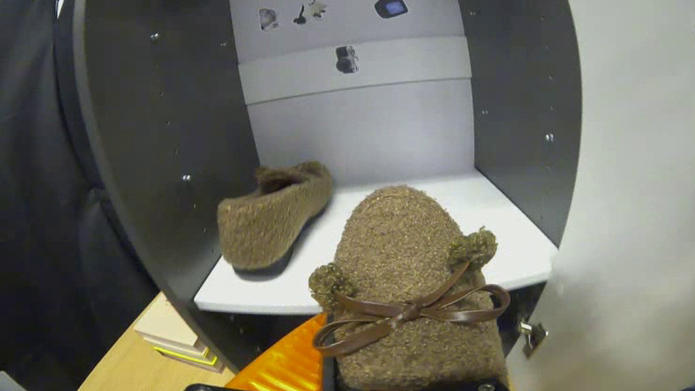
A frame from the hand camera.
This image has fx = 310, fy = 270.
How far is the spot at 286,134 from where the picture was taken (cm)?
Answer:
46.9
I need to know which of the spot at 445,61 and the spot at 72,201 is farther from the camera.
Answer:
spot at 72,201
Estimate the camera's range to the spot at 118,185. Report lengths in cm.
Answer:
20.8
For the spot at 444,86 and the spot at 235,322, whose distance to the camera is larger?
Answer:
spot at 444,86
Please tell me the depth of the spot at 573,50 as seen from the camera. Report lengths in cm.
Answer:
17.5
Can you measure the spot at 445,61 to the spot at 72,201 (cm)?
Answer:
109.7
